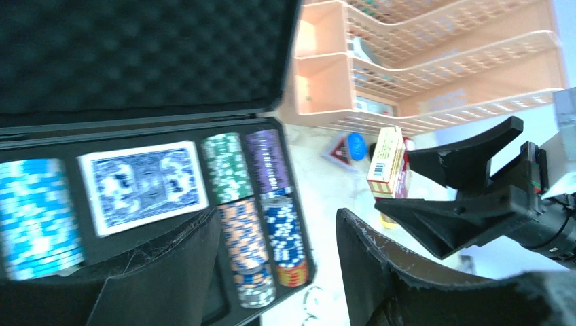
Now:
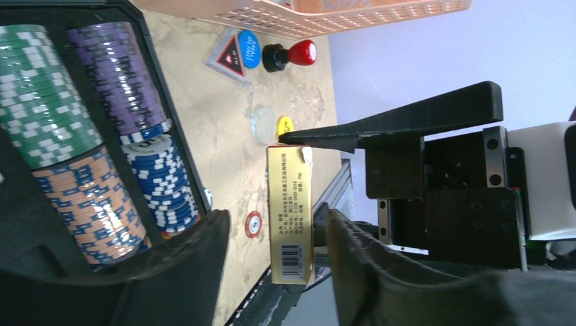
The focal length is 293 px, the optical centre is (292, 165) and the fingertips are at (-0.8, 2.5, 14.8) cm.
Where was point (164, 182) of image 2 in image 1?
[283, 227]
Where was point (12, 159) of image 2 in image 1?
[211, 197]
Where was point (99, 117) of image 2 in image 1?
[253, 181]
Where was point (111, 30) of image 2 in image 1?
[265, 133]
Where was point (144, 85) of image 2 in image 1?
[279, 164]
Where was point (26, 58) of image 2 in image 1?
[227, 147]
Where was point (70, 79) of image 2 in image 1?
[244, 158]
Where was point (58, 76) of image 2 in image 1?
[239, 156]
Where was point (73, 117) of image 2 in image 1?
[242, 177]
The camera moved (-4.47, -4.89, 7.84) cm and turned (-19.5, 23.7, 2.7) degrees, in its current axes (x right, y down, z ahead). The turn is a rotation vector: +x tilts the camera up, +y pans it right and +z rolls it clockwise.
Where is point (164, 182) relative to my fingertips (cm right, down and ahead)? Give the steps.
Same point in image 1: (283, 227)
Lens distortion: small
Corrected for the turn = (283, 227) rotated by (19.5, -23.7, -2.7) degrees = (153, 129)
Parallax in y = 129 - 182 = -53 px
Pixels from centre = 129 - 165 = -36 px
Depth = (focal length * move down - pixels from centre * move ahead) / parallax = (293 * (-4.89) - (-36) * 7.84) / (-53) = (-1432.77 - (-282.24)) / (-53) = -1150.53 / (-53) = 21.7 cm
Right of the camera = (x - centre x) * depth / focal length = (164 - 292) * 21.7 / 293 = -9.5 cm
Down from the camera = (y - centre y) * depth / focal length = (182 - 165) * 21.7 / 293 = 1.3 cm
Offset = (right, down, depth) - fingertips = (-9.5, 1.3, 21.7) - (-0.8, 2.5, 14.8) = (-8.7, -1.2, 6.9) cm
Between the fingers? no
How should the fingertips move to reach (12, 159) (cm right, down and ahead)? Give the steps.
Same point in image 1: (211, 197)
Lens distortion: small
Corrected for the turn = (211, 197) rotated by (19.5, -23.7, -2.7) degrees = (48, 98)
Parallax in y = 98 - 159 = -61 px
Pixels from centre = 98 - 165 = -67 px
Depth = (focal length * move down - pixels from centre * move ahead) / parallax = (293 * (-4.89) - (-67) * 7.84) / (-61) = (-1432.77 - (-525.28)) / (-61) = -907.49 / (-61) = 14.9 cm
Right of the camera ~ -14.4 cm
Down from the camera ~ -0.3 cm
Offset = (right, down, depth) - fingertips = (-14.4, -0.3, 14.9) - (-0.8, 2.5, 14.8) = (-13.6, -2.8, 0.1) cm
Between the fingers? no
